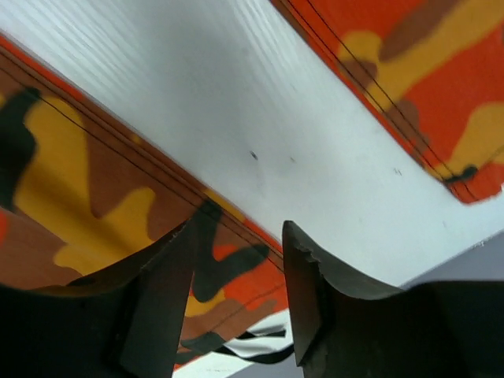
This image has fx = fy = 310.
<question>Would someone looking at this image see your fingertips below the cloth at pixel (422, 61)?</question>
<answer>yes</answer>
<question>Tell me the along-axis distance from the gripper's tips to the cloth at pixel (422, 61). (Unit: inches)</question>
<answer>2.5 inches</answer>
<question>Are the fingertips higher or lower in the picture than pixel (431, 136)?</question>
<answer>lower</answer>
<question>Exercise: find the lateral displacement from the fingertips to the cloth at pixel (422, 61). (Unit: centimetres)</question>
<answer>right: 8.9 centimetres</answer>
